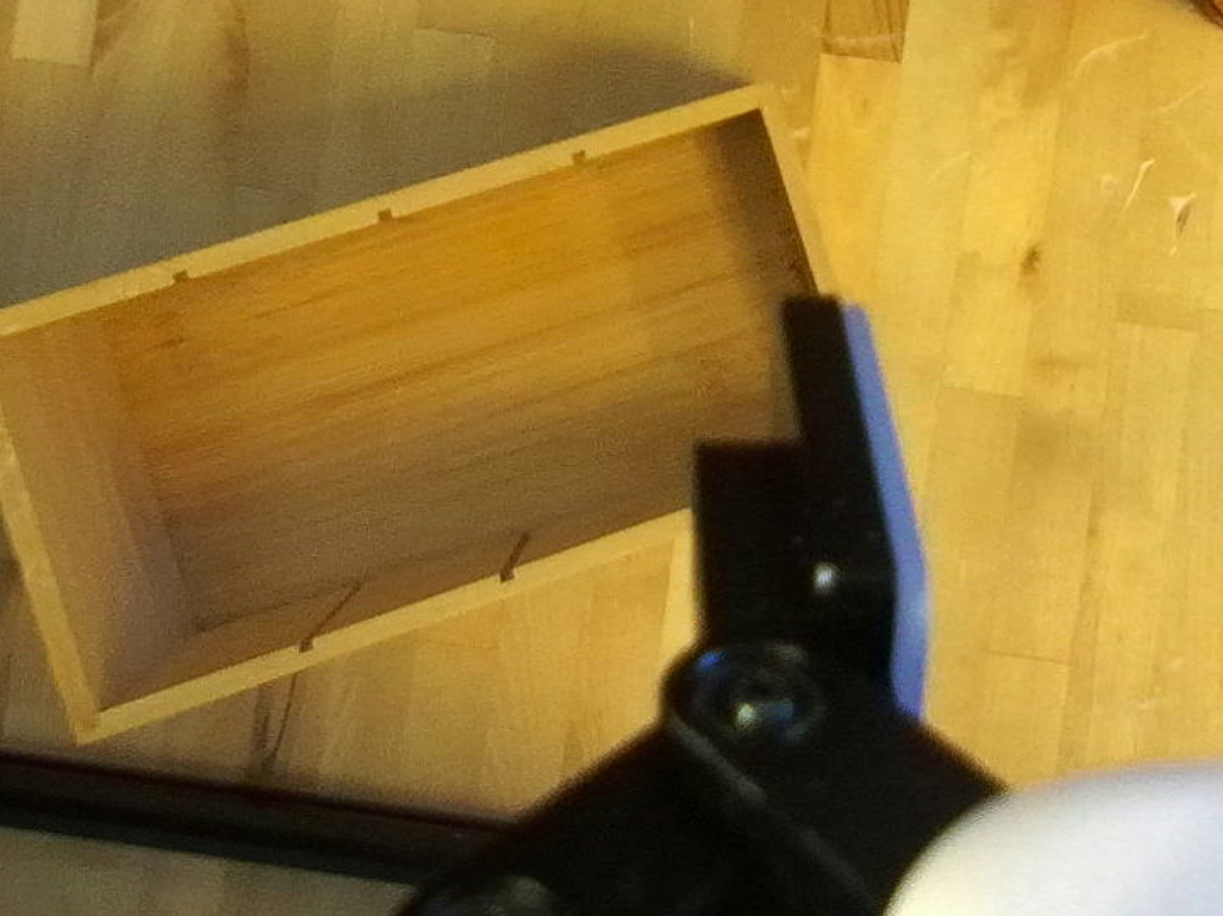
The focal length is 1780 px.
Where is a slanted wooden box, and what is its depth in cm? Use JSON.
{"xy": [333, 424], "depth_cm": 61.4}
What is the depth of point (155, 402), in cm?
61.3
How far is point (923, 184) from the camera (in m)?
0.61
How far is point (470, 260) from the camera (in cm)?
61.2
